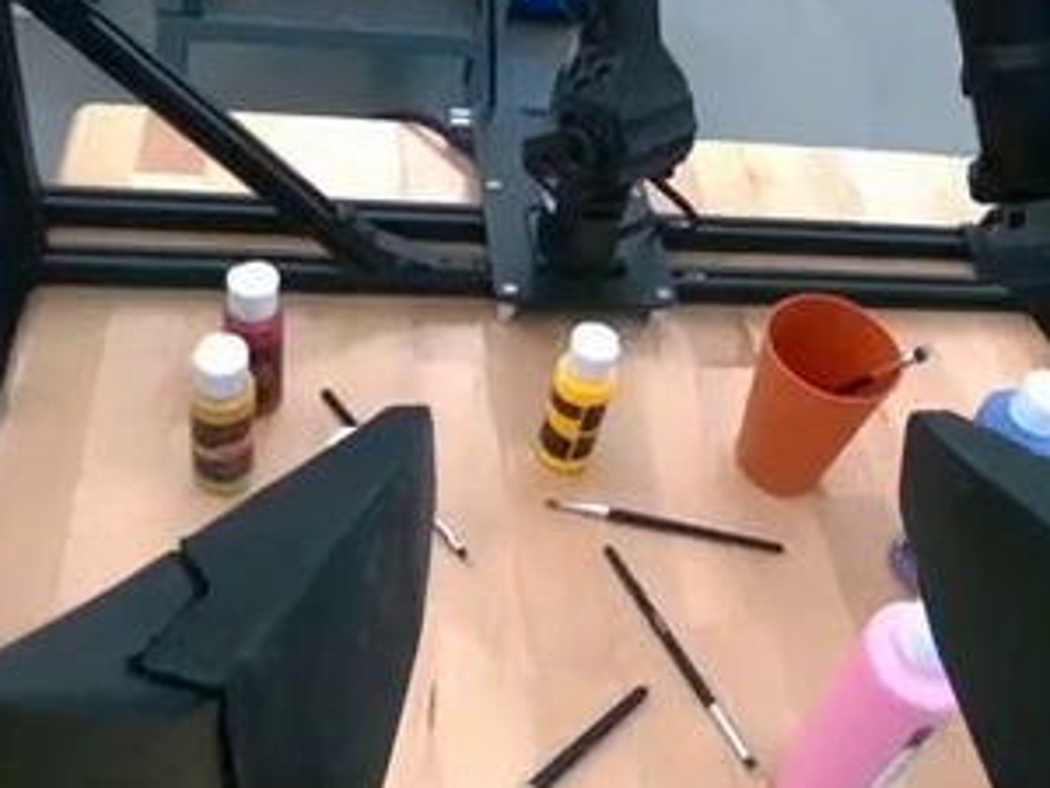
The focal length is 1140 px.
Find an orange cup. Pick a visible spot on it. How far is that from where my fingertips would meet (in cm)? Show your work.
Where the fingertips would meet: pixel (686, 458), depth ≈ 10.9 cm
Orange cup: pixel (834, 344), depth ≈ 68.3 cm
Forward = object depth - fingertip depth = 68.3 - 10.9 = 57.4 cm
Right of the fingertips ≈ 14.4 cm
Down from the fingertips ≈ 2.9 cm
Distance = √(forward² + right² + down²) = √(57.4² + 14.4² + 2.9²) = 59.2 cm
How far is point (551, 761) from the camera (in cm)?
54.7
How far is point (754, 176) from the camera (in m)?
0.925
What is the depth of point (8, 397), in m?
0.647
